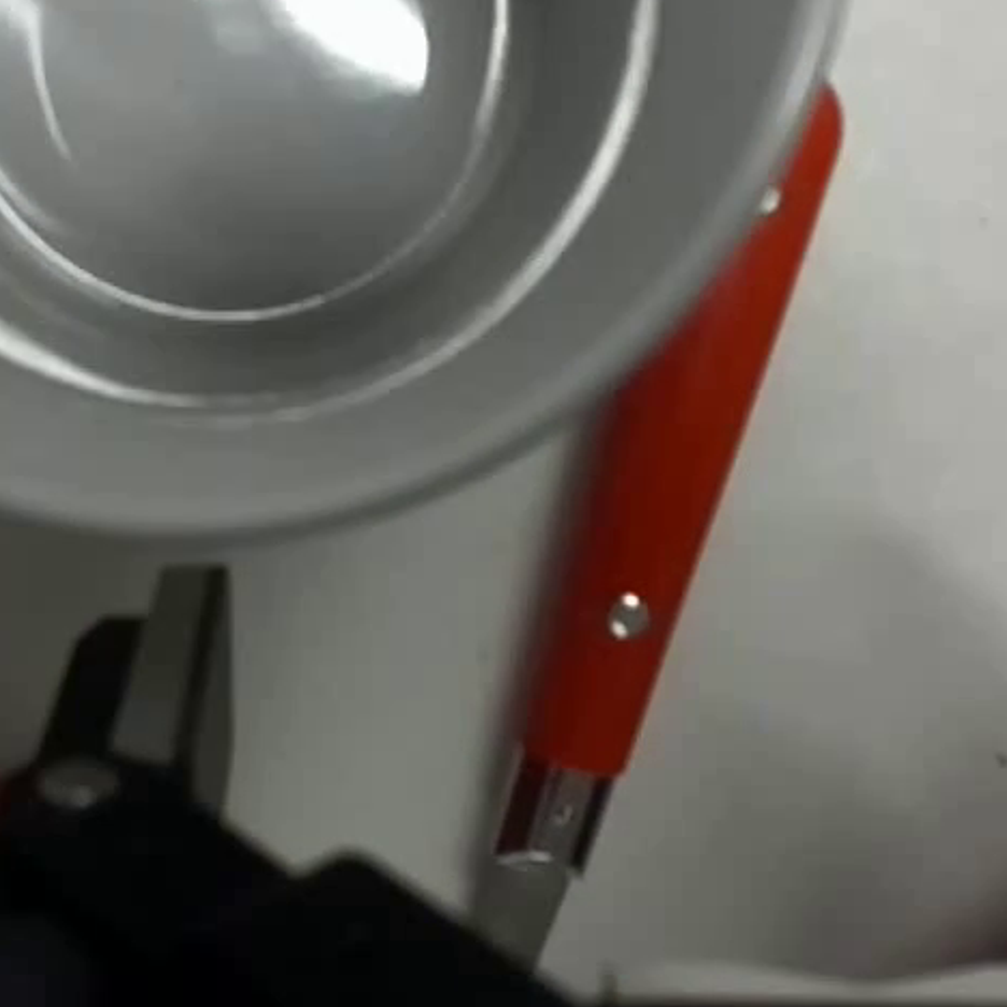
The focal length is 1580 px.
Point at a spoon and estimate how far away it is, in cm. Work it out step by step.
Position in the image: (674, 465)
Endpoints: (580, 490), (708, 534)
Size in pixels = √((708 - 580)² + (534 - 490)²) = 135 px
Physical size ≈ 1.6 cm
Depth = focal length · physical size / size in pixels = 1580 · 1.6 / 135 = 18.7 cm
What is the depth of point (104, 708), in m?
0.136
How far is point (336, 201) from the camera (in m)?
0.190
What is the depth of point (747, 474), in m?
0.198
